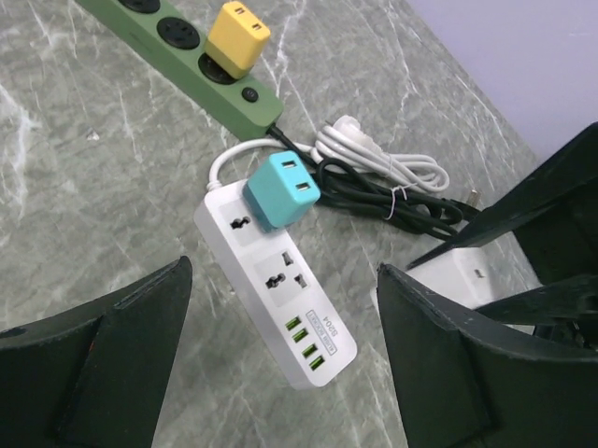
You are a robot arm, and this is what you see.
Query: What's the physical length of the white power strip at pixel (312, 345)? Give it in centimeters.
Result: 15.6 cm
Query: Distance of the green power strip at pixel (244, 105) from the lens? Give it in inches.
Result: 12.5 in
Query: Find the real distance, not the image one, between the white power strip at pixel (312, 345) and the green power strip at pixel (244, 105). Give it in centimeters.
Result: 20.8 cm
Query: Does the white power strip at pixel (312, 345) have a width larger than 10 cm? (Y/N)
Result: N
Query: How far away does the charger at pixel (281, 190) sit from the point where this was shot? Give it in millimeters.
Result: 237 mm
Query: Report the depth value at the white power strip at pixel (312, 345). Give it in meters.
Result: 0.254 m
